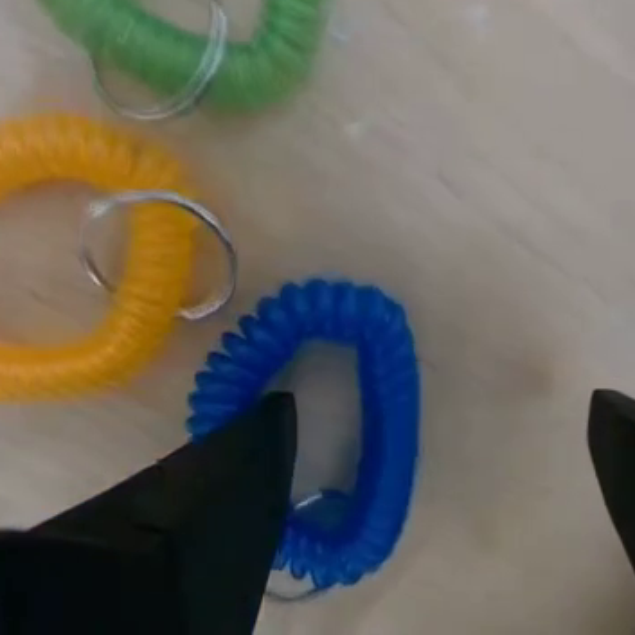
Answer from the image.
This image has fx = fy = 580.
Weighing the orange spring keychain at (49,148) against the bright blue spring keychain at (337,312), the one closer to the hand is the bright blue spring keychain.
